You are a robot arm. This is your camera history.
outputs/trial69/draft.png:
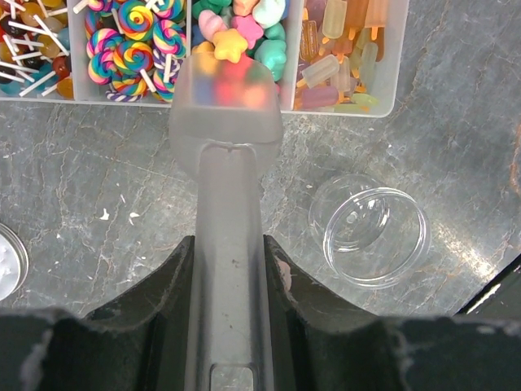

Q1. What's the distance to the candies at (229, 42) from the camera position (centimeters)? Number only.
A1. 23

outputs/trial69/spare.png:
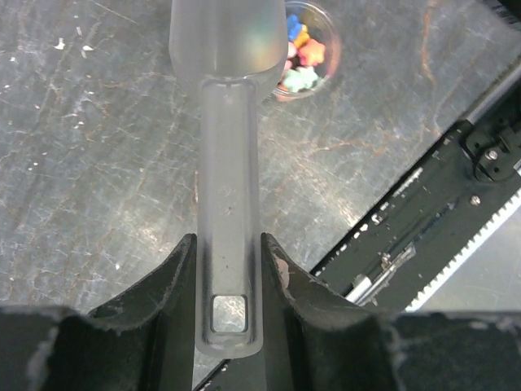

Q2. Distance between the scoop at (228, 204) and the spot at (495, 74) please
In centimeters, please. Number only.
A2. 43

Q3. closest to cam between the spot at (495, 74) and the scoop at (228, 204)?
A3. scoop at (228, 204)

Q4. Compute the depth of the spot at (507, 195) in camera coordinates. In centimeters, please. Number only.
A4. 44

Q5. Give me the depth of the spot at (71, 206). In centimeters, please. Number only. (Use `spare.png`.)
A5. 34

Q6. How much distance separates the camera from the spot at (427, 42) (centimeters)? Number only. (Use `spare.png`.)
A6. 40

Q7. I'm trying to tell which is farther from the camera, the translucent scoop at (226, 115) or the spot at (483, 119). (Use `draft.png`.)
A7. spot at (483, 119)

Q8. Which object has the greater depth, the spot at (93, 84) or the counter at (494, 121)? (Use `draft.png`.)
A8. counter at (494, 121)

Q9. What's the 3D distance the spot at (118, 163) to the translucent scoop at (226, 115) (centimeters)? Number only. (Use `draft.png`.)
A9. 16

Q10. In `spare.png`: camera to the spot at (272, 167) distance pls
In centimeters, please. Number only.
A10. 38

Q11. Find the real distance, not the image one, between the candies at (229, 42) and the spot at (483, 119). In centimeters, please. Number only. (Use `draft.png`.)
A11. 24

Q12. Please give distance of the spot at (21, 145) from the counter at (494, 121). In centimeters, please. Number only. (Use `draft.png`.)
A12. 41

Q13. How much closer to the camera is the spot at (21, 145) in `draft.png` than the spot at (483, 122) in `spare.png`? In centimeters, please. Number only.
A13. 15

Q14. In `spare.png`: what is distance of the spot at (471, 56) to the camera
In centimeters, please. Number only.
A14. 41

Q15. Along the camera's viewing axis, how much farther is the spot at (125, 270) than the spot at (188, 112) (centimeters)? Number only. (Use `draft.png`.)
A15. 15

